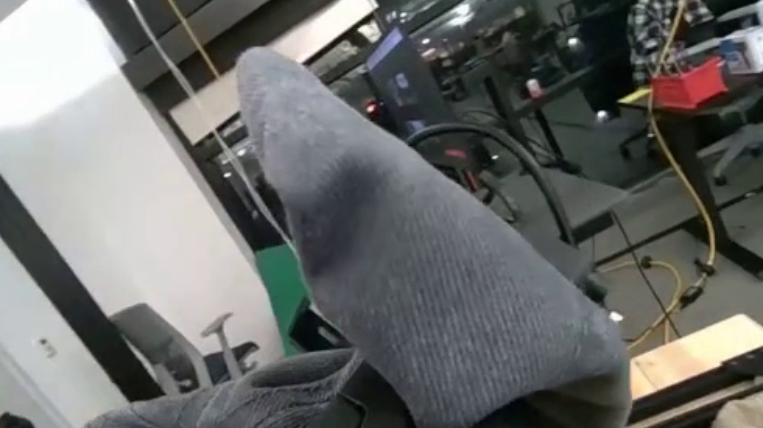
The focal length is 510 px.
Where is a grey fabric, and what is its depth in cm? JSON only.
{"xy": [460, 313], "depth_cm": 7.8}
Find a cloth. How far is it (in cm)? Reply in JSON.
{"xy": [654, 10], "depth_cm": 301.2}
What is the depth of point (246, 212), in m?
3.988
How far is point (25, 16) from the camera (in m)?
3.124
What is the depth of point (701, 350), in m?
0.718
